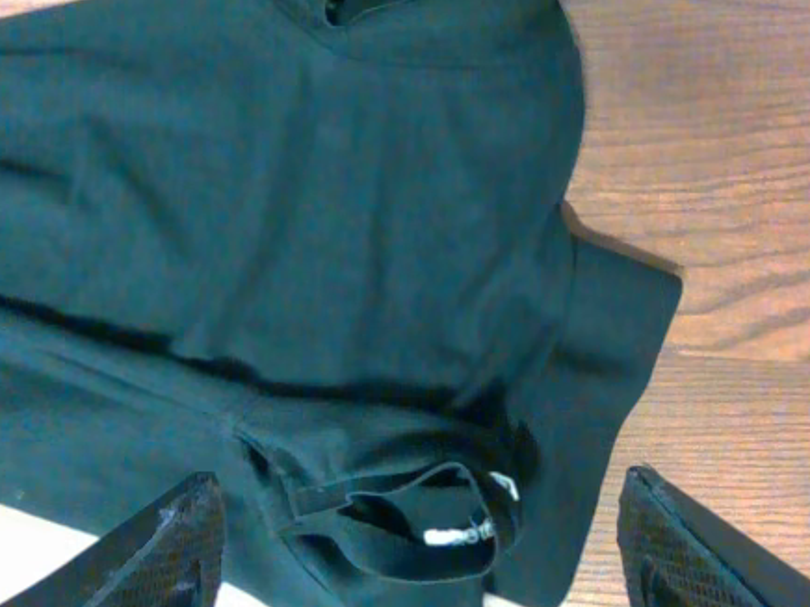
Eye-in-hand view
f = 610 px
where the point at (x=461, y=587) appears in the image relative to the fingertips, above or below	below
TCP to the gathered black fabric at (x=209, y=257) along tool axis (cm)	25.0
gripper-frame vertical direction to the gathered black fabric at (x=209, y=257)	down
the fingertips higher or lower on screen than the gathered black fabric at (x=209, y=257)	lower
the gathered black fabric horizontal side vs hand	left
